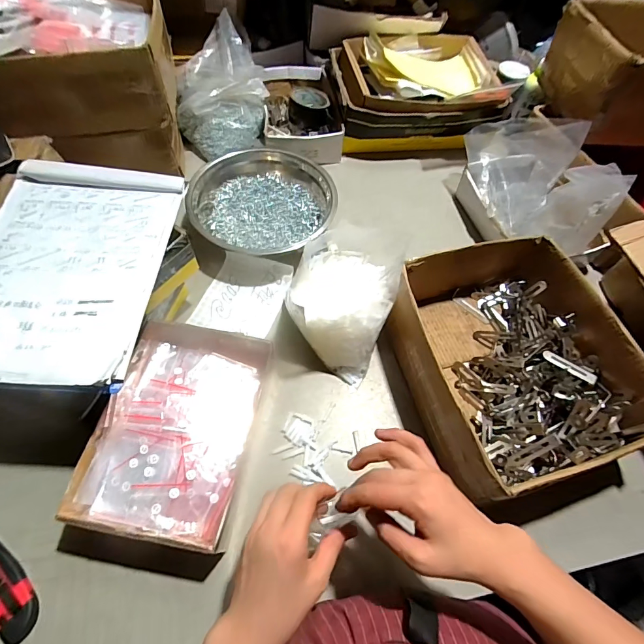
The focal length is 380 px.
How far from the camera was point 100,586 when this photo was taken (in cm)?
42.6

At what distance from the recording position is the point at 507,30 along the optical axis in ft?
2.810

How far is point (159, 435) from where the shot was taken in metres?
0.468

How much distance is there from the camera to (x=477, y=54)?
2.694 feet

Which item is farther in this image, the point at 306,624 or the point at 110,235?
the point at 110,235

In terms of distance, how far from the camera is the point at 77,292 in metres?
0.433

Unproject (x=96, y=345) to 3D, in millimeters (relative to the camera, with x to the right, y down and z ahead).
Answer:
(-237, 25, 400)

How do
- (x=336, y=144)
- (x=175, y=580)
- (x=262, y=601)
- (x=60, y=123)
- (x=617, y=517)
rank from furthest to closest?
1. (x=336, y=144)
2. (x=60, y=123)
3. (x=617, y=517)
4. (x=175, y=580)
5. (x=262, y=601)

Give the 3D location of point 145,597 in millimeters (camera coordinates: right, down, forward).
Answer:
(-196, 307, 425)

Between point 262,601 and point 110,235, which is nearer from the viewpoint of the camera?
point 262,601

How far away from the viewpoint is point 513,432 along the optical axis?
0.526m

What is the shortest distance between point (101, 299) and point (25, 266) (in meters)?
0.105

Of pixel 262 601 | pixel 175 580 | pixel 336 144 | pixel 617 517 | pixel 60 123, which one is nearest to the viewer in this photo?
pixel 262 601

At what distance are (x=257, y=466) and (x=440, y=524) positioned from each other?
26.1 centimetres

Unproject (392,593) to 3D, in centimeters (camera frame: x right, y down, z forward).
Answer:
(8.0, 30.8, 43.2)

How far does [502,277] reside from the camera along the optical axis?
24.95 inches

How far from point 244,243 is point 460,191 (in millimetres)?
447

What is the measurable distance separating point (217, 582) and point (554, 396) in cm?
48.5

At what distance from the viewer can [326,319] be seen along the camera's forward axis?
0.506 metres

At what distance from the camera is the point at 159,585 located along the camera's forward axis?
1.413 ft

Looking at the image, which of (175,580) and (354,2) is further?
(354,2)

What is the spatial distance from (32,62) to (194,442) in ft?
1.881

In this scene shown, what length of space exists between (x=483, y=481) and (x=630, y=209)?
518mm
